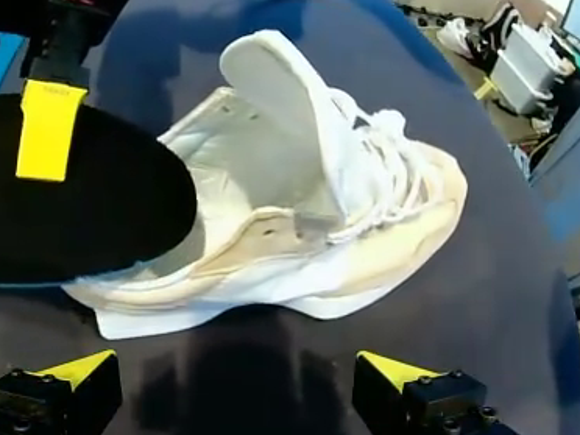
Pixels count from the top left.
**Is point (x=31, y=119) nearer the camera than point (x=201, y=343), or is it the reverse?
Options: point (x=31, y=119) | point (x=201, y=343)**
point (x=31, y=119)

**Is point (x=267, y=42) nearer the camera than point (x=116, y=205), or is it the reverse?
Options: point (x=116, y=205) | point (x=267, y=42)**
point (x=267, y=42)

**Is point (x=67, y=72) nearer the camera than point (x=152, y=80), or is it the reverse?
Options: point (x=67, y=72) | point (x=152, y=80)**
point (x=67, y=72)

**depth of point (x=496, y=122)
Options: 268.9 cm | 162.3 cm | 97.9 cm**
162.3 cm

